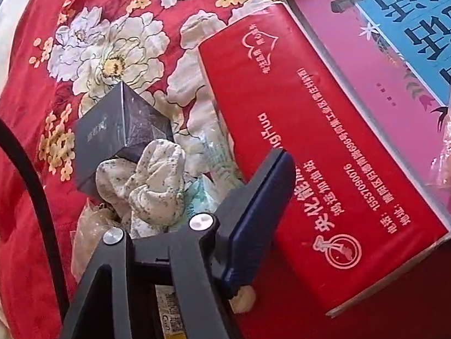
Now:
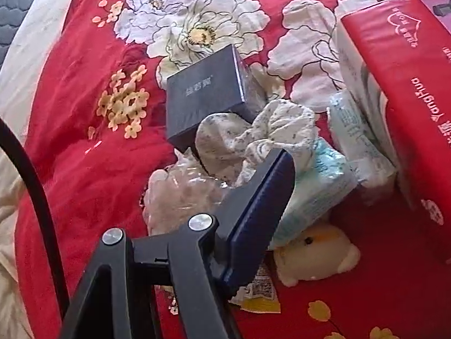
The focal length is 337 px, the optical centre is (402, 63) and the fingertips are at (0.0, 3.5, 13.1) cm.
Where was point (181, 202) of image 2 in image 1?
[88, 252]
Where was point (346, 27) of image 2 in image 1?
[202, 55]
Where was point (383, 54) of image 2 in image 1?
[232, 85]
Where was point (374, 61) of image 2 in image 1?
[222, 95]
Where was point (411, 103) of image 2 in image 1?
[256, 146]
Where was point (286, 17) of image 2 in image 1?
[183, 36]
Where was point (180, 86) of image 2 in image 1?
[83, 131]
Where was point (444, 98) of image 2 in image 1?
[293, 137]
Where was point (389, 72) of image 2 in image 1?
[236, 107]
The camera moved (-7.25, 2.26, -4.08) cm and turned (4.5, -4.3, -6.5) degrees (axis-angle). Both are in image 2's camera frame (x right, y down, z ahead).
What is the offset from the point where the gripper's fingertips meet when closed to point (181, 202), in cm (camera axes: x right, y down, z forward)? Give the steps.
Match in image 1: (88, 252)
Lens distortion: too large to triangulate
Estimated depth: about 16.7 cm
Right of the camera: about -14.0 cm
Down from the camera: about 8.8 cm
From the fingertips = (right, down, depth) - fingertips = (-14.0, 8.8, 16.7) - (0.0, 3.5, 13.1) = (-14.0, 5.3, 3.6) cm
Between the fingers? no
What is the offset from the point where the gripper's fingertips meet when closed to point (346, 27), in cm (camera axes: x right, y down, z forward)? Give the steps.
Match in image 1: (202, 55)
Lens distortion: too large to triangulate
Estimated depth: about 23.7 cm
Right of the camera = (x - centre x) * depth / focal length = (346 - 402) * 23.7 / 337 = -3.9 cm
Down from the camera = (y - centre y) * depth / focal length = (27 - 63) * 23.7 / 337 = -2.5 cm
From the fingertips = (right, down, depth) - fingertips = (-3.9, -2.5, 23.7) - (0.0, 3.5, 13.1) = (-3.9, -6.0, 10.6) cm
Between the fingers? no
